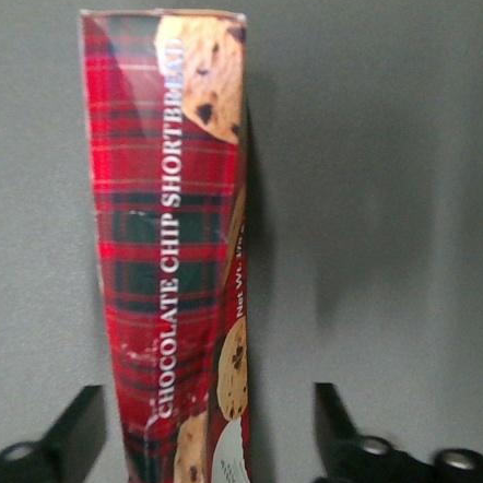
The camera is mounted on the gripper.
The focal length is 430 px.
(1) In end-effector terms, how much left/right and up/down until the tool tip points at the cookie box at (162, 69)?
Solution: left 0.006 m / up 0.105 m
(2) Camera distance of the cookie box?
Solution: about 0.098 m
